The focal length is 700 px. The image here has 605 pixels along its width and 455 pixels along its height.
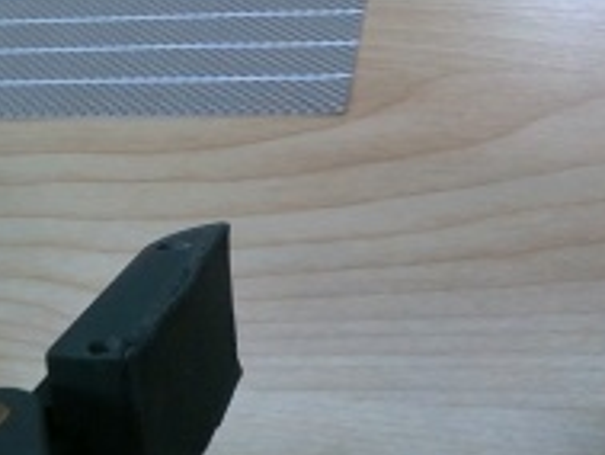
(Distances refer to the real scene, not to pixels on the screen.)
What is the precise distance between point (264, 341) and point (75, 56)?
11.2cm

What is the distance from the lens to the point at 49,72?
208 mm

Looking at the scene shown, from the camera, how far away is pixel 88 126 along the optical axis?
0.633ft

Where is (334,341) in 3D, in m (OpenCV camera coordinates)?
(0.007, 0.023, 0.143)

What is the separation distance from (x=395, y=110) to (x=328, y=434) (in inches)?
3.21

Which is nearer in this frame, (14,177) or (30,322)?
(30,322)

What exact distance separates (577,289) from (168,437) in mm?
92

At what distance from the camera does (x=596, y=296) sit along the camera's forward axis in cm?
13.4

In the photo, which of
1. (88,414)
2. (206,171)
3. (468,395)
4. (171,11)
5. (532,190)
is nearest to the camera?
(88,414)

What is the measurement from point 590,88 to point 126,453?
0.454 ft

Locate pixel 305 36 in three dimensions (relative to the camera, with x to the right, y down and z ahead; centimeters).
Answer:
(0.1, -5.3, 19.4)

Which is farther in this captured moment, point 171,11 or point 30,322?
point 171,11

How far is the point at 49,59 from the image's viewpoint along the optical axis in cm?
21.2

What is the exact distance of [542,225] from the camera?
0.146 metres

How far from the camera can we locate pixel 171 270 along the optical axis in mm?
87

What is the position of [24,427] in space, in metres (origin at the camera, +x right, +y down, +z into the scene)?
(-0.026, 0.019, 0.069)

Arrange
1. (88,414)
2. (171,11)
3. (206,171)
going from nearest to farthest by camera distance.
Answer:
1. (88,414)
2. (206,171)
3. (171,11)

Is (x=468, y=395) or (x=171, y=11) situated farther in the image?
(x=171, y=11)

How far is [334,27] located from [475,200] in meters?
0.070

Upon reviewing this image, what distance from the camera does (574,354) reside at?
129 mm

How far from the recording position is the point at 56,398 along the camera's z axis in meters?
0.072

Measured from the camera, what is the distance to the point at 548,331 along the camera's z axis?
13.3 centimetres

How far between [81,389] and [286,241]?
0.295 feet
